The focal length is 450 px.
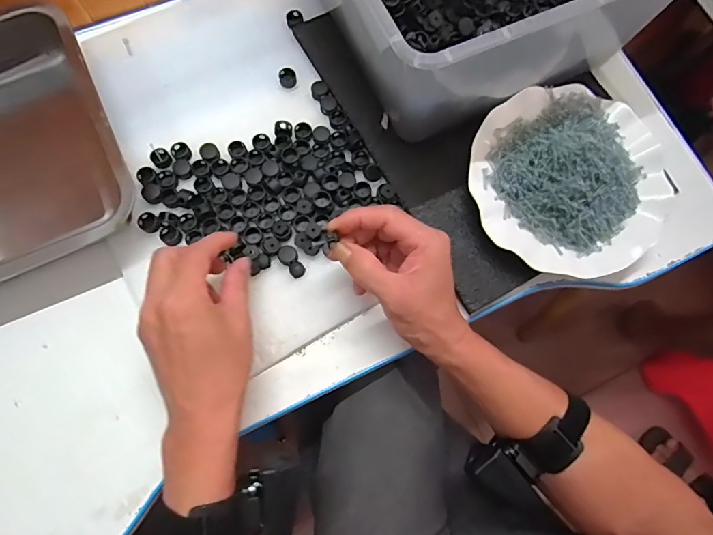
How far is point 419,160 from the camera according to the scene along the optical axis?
429 millimetres

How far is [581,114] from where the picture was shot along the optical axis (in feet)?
1.355

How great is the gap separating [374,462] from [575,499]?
0.172m

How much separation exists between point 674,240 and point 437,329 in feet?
0.883

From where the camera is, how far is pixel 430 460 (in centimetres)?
40.2

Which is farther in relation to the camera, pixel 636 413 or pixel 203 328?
pixel 636 413

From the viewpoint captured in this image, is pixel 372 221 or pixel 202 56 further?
pixel 202 56

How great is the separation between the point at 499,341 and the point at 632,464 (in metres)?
0.764

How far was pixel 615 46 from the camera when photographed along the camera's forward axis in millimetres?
474

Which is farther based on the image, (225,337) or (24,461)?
(24,461)

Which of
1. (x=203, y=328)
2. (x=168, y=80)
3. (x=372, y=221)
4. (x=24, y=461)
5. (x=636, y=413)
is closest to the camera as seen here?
(x=203, y=328)

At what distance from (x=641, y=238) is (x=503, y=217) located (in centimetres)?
13.0

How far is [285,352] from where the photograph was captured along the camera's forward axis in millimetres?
391

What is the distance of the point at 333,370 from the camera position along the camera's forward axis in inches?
15.43

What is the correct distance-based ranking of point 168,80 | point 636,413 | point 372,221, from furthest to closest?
point 636,413, point 168,80, point 372,221

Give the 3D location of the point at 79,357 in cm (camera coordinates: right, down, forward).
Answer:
(-23.7, 7.9, 39.6)

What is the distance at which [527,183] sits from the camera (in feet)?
1.296

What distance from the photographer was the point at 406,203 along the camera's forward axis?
42.3 cm

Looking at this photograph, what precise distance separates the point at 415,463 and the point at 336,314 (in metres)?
0.155

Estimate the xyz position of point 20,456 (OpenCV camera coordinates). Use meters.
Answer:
(-0.271, 0.154, 0.370)

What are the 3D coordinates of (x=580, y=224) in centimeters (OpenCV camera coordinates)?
(19.8, -3.7, 38.3)

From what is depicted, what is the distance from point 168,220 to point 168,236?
0.55 inches

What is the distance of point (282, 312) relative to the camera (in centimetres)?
39.8
